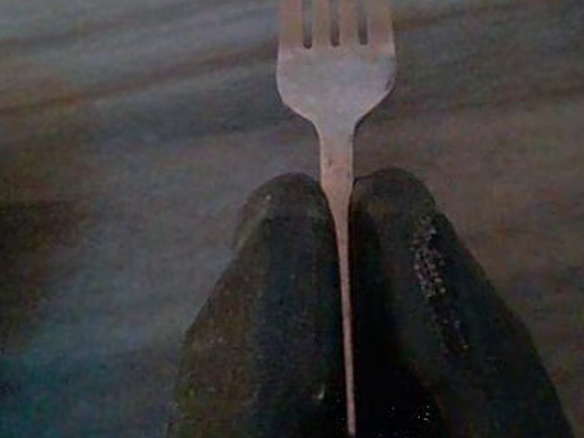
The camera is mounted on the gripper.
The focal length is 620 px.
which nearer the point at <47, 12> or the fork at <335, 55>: The fork at <335, 55>.
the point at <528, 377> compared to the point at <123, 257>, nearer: The point at <528, 377>.
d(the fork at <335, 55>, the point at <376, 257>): 0.07 m.
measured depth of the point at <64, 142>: 0.15 m.
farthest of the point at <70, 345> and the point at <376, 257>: The point at <70, 345>.
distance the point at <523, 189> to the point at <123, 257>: 0.08 m.
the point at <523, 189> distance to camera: 0.11 m.
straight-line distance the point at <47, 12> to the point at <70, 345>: 0.13 m.
